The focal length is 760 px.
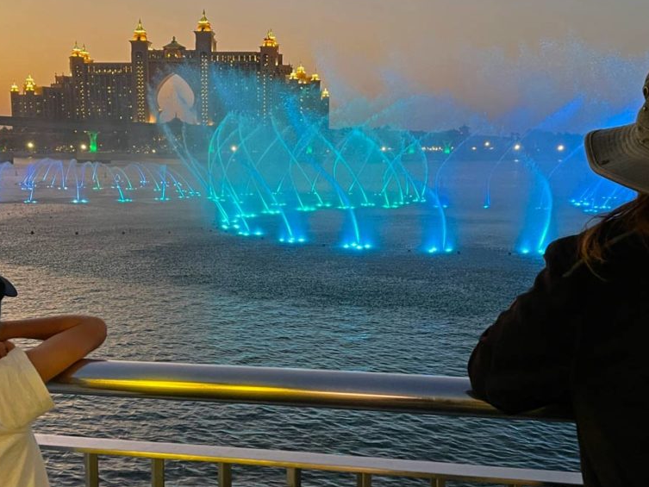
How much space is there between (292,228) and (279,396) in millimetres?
48578

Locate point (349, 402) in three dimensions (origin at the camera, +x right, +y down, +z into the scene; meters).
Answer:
(0.06, 0.38, 1.82)

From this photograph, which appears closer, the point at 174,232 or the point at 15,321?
the point at 15,321

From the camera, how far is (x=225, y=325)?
2366cm

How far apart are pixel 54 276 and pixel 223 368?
106ft

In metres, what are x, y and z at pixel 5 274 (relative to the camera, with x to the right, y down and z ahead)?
(-13.94, 1.36, 33.11)

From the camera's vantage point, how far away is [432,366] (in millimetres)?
18776

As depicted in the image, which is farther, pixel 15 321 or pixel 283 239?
pixel 283 239

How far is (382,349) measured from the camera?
20392 millimetres

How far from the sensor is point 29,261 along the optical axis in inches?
1425

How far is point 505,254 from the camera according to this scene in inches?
1517

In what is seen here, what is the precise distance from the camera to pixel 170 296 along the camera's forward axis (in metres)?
28.5

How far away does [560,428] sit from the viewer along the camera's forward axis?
14881mm

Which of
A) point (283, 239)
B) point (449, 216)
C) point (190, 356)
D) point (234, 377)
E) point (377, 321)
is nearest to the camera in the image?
point (234, 377)

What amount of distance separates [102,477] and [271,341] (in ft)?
31.0

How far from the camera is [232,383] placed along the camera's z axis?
1.85m

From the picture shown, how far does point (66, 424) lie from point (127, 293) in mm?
13556

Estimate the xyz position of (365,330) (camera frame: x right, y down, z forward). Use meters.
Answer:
(1.23, 2.59, 22.60)

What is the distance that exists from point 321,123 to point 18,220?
33534 millimetres

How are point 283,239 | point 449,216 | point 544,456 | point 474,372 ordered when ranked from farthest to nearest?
point 449,216 → point 283,239 → point 544,456 → point 474,372

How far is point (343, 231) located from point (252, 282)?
63.1 feet

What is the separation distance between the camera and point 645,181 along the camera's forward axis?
4.11 ft

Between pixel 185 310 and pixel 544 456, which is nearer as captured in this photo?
pixel 544 456
